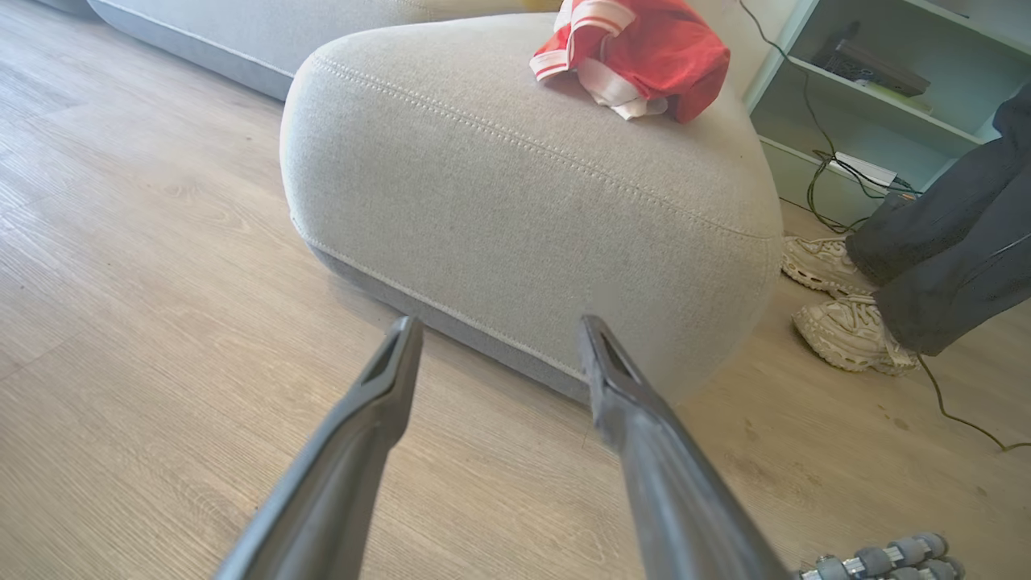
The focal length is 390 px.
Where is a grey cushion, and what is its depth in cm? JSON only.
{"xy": [527, 210], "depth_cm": 37.3}
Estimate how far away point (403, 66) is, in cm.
40.0
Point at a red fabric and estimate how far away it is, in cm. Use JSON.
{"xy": [667, 53], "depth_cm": 35.8}
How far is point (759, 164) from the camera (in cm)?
40.5
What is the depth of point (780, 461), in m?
0.580
